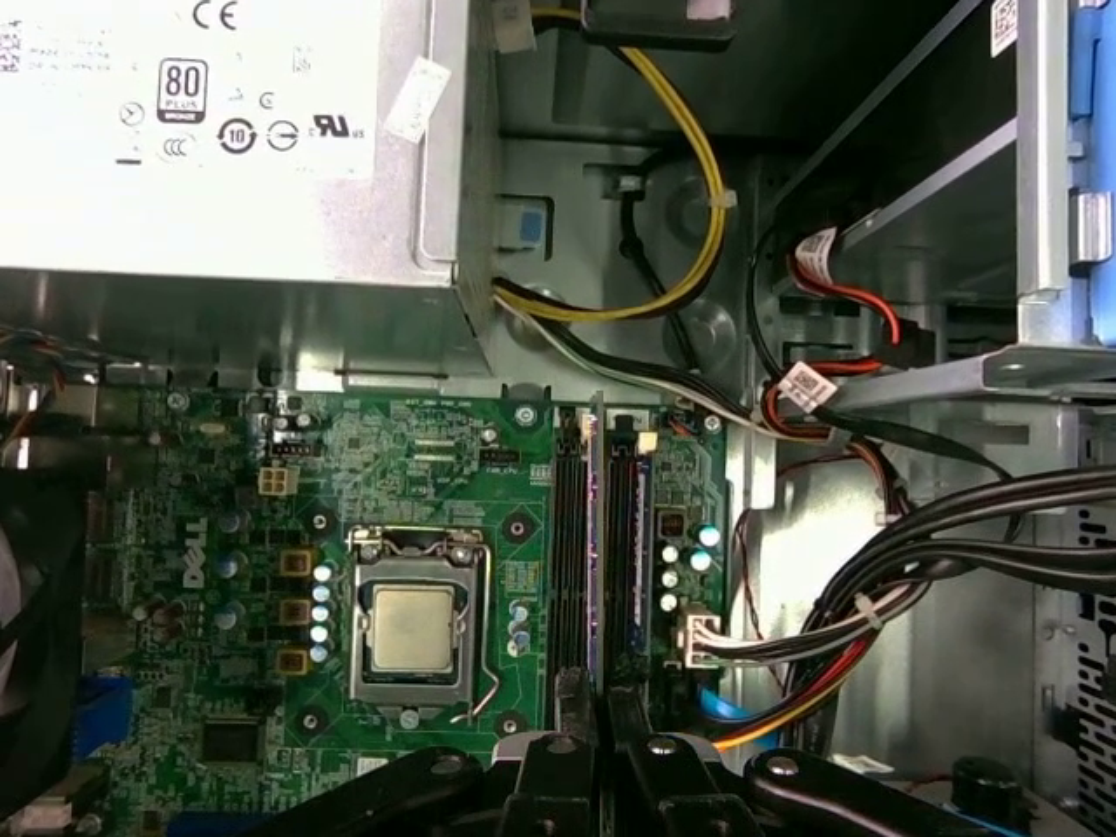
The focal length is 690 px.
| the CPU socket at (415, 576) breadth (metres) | 0.046 |
